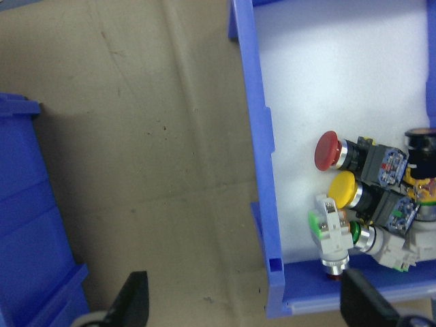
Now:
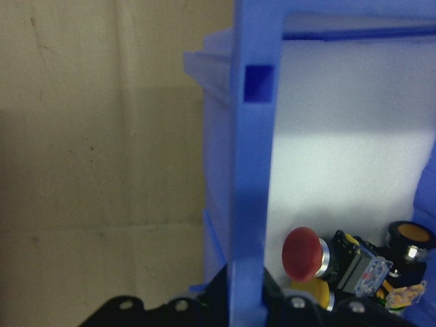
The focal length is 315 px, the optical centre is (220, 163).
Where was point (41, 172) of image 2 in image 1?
[128, 154]
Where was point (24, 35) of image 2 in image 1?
[98, 47]
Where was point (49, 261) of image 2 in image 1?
[146, 228]
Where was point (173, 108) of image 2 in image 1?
[224, 81]
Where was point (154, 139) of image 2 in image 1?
[213, 111]
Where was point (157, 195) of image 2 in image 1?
[223, 159]
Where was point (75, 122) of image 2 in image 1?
[147, 109]
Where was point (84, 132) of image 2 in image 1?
[156, 116]
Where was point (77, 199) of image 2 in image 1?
[159, 172]
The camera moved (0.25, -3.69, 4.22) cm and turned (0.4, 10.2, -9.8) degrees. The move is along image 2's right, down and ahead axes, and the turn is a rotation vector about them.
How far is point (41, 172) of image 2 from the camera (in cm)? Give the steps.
In image 1: (128, 154)
Lens distortion: small
Corrected for the turn = (128, 154) rotated by (-0.4, -10.2, 9.8) degrees = (66, 134)
Parallax in y = 134 - 172 = -38 px
Pixels from centre = 134 - 163 = -29 px
Depth = (focal length × move down - pixels from centre × move ahead) / parallax = (315 × (-3.69) - (-29) × 4.22) / (-38) = (-1162.35 - (-122.38)) / (-38) = -1039.97 / (-38) = 27.4 cm
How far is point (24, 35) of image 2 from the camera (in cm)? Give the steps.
In image 1: (98, 47)
Lens distortion: small
Corrected for the turn = (98, 47) rotated by (-0.4, -10.2, 9.8) degrees = (53, 14)
Parallax in x = 53 - 24 = 29 px
Pixels from centre = 53 - 220 = -167 px
Depth = (focal length × move right - pixels from centre × move ahead) / parallax = (315 × 0.25 - (-167) × 4.22) / 29 = (78.75 - (-704.74)) / 29 = 783.49 / 29 = 27.0 cm
